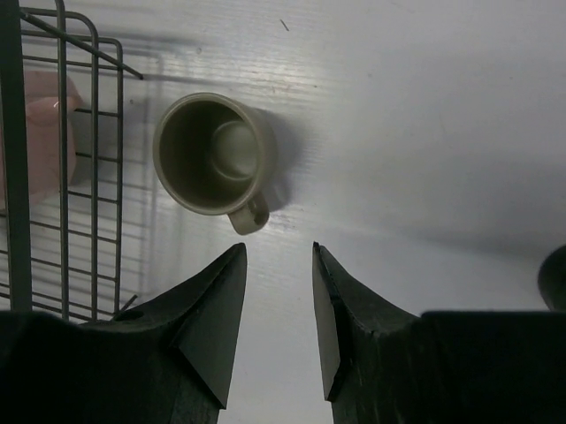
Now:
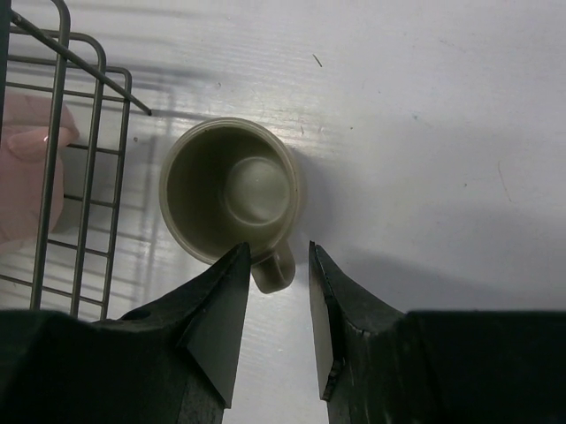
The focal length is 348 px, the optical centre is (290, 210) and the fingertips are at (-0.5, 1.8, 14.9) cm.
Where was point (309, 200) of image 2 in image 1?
[280, 155]
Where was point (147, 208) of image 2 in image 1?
[146, 162]
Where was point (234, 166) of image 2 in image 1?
[216, 130]
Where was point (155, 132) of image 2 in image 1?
[147, 95]
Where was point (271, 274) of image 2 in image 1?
[249, 218]
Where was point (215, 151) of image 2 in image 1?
[198, 118]
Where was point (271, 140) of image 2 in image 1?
[241, 113]
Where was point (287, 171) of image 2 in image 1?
[255, 138]
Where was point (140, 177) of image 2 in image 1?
[138, 135]
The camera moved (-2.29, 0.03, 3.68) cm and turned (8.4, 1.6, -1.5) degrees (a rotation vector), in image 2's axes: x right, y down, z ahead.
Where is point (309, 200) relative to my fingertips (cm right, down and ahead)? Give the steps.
Same point in image 1: (280, 155)
Lens distortion: small
Without the rotation = (280, 155) rotated by (-8.4, -1.6, 1.5) degrees = (271, 206)
Disparity in x = 271 - 309 = -38 px
Pixels from centre = 271 - 290 = -19 px
Depth = (focal length * move right - pixels from centre * move ahead) / disparity = (348 * (-2.29) - (-19) * 3.68) / (-38) = (-796.92 - (-69.92)) / (-38) = -727 / (-38) = 19.1 cm
Right of the camera = (x - centre x) * depth / focal length = (309 - 290) * 19.1 / 348 = 1.0 cm
Down from the camera = (y - centre y) * depth / focal length = (200 - 210) * 19.1 / 348 = -0.5 cm
From the fingertips = (right, down, depth) - fingertips = (1.0, -0.5, 19.1) - (-0.5, 1.8, 14.9) = (1.5, -2.3, 4.2) cm
Would closing now pinch that exact spot? no
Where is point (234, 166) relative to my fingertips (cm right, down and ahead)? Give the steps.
Same point in image 1: (216, 130)
Lens distortion: small
Without the rotation = (216, 130) rotated by (-8.4, -1.6, 1.5) degrees = (209, 180)
Disparity in x = 209 - 234 = -25 px
Pixels from centre = 209 - 290 = -81 px
Depth = (focal length * move right - pixels from centre * move ahead) / disparity = (348 * (-2.29) - (-81) * 3.68) / (-25) = (-796.92 - (-298.08)) / (-25) = -498.84 / (-25) = 20.0 cm
Right of the camera = (x - centre x) * depth / focal length = (234 - 290) * 20.0 / 348 = -3.2 cm
Down from the camera = (y - centre y) * depth / focal length = (166 - 210) * 20.0 / 348 = -2.5 cm
From the fingertips = (right, down, depth) - fingertips = (-3.2, -2.5, 20.0) - (-0.5, 1.8, 14.9) = (-2.7, -4.3, 5.1) cm
Would closing now pinch that exact spot? no
